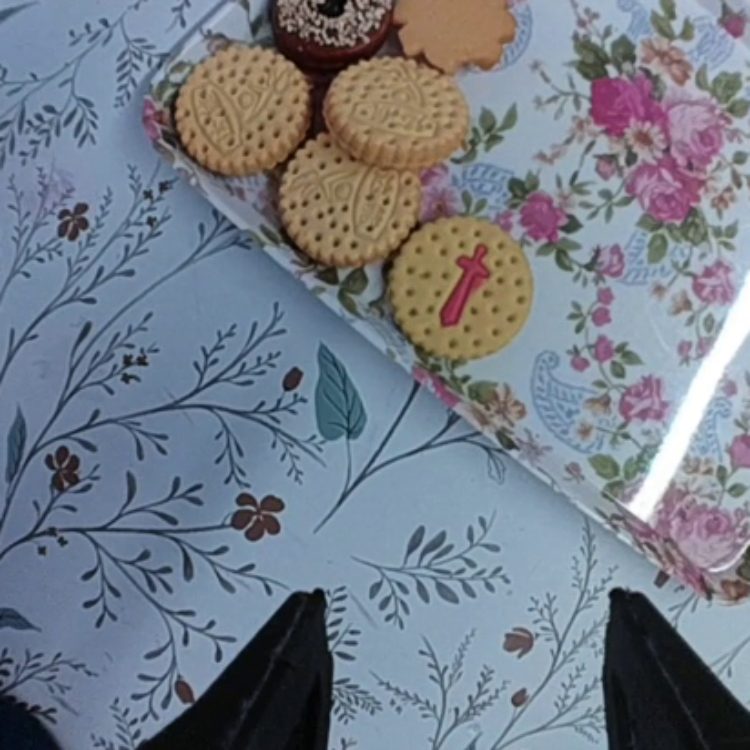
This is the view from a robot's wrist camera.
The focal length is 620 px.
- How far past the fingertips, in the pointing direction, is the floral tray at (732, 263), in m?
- Close to 0.151 meters.
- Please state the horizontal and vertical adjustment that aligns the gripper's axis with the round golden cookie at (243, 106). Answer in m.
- Move 0.077 meters left and 0.065 meters up.
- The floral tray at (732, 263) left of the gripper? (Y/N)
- N
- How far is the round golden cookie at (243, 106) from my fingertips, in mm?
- That's about 175 millimeters.
